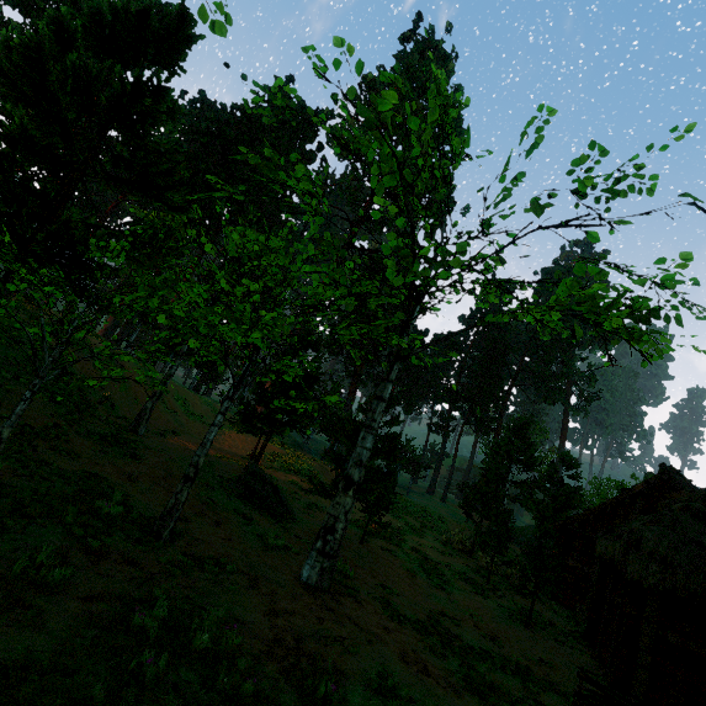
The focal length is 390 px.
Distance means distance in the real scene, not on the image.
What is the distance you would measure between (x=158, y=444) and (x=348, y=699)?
54.9 ft

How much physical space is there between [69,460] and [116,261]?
21.6 feet

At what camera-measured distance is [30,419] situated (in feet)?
43.1

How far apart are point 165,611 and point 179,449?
16.2 metres

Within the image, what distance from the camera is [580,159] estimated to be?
347 inches

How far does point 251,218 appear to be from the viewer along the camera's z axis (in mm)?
20920

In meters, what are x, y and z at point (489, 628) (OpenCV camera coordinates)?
(4.53, 9.08, 13.17)

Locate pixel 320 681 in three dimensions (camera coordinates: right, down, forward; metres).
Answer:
(-0.45, 4.63, 5.71)

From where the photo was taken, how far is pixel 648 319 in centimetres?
879

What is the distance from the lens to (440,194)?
11869 mm

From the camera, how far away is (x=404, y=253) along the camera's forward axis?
29.5 ft

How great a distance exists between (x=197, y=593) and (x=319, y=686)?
2637 millimetres

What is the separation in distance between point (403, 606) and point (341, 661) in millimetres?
5958

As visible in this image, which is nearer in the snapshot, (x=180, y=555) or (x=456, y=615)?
(x=180, y=555)

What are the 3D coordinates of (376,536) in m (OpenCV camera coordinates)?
(1.16, 8.98, 19.64)

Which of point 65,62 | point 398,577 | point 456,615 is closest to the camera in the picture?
point 65,62

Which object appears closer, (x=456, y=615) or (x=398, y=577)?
(x=456, y=615)

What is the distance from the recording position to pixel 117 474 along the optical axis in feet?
38.0

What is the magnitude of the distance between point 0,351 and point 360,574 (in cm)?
1540

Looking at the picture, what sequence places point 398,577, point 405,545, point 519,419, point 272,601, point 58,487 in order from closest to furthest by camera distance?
point 272,601 < point 58,487 < point 398,577 < point 405,545 < point 519,419

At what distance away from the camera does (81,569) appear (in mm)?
6422

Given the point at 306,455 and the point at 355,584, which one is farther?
the point at 306,455

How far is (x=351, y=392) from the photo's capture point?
144 ft
